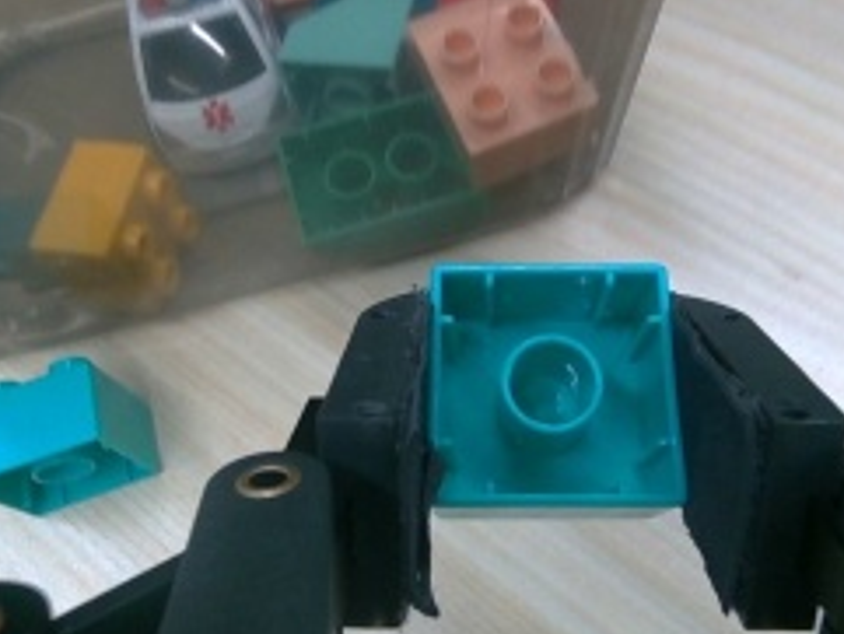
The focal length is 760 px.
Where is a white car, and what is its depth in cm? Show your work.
Location: (201, 33)
Edge pixels: (133, 58), (276, 38)
Size in pixels = √((276 − 133)² + (58 − 38)²) = 144 px
Real size ≈ 2.2 cm
Distance = focal length × real size ÷ size in pixels = 760 × 2.2 ÷ 144 = 11.6 cm
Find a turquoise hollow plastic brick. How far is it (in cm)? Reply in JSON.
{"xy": [54, 443], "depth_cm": 16.1}
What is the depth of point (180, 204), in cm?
15.9
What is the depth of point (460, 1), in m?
0.131
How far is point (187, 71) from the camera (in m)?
0.125
